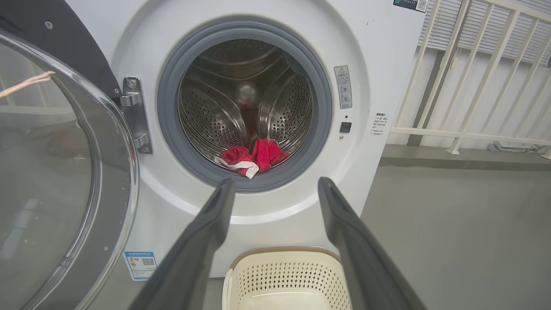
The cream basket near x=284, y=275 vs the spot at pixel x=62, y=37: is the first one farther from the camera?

yes

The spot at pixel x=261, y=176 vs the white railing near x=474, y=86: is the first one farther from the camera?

no

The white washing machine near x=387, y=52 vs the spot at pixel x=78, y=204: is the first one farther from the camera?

yes

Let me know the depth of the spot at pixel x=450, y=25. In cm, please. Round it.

roughly 101 centimeters

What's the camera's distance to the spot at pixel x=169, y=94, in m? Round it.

roughly 0.36 meters

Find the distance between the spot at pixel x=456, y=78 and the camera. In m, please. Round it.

roughly 1.15 meters

